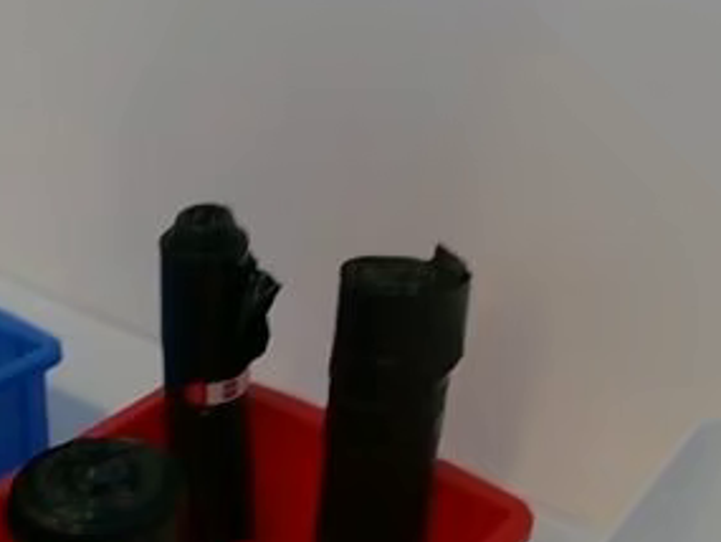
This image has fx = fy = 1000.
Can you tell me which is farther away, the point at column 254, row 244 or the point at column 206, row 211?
The point at column 254, row 244.
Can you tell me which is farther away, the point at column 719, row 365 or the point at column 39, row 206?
The point at column 39, row 206.
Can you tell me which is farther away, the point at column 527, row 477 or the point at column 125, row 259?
The point at column 125, row 259.
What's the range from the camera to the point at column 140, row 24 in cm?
56.4 centimeters.
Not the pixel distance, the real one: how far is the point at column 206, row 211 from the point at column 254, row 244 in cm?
15.6 centimeters.
